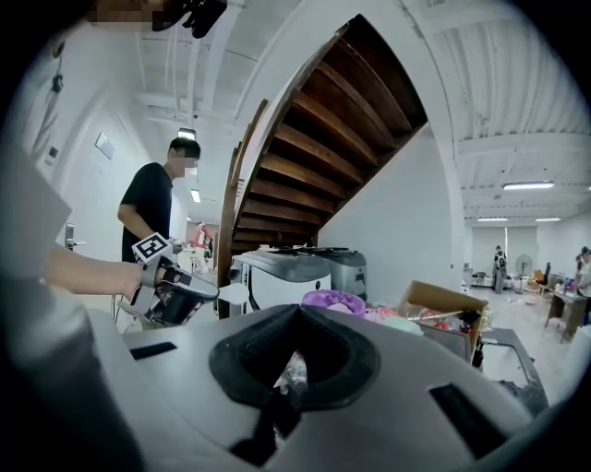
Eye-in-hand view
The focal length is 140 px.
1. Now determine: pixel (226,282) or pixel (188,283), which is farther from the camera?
pixel (226,282)
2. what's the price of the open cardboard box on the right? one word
unknown
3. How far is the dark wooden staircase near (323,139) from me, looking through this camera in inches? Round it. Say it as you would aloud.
forty-three inches
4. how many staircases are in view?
just one
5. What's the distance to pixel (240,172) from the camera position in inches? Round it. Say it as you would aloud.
sixty-two inches
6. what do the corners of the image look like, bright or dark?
dark, heavy vignetting
